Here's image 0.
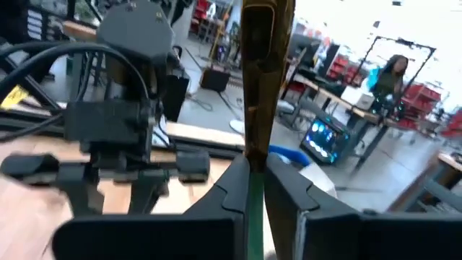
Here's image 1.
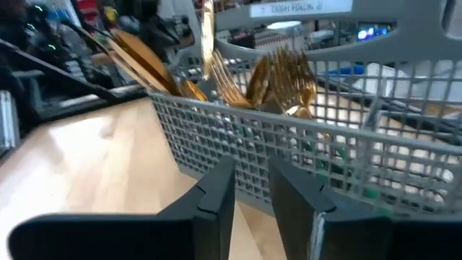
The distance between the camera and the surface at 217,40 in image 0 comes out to 16 ft.
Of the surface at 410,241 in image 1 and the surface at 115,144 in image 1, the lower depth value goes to the surface at 410,241 in image 1.
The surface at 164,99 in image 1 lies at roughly 1 ft from the camera.
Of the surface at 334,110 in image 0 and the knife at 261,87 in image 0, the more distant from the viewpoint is the surface at 334,110 in image 0.
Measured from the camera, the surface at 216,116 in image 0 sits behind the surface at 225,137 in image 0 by 7 ft.
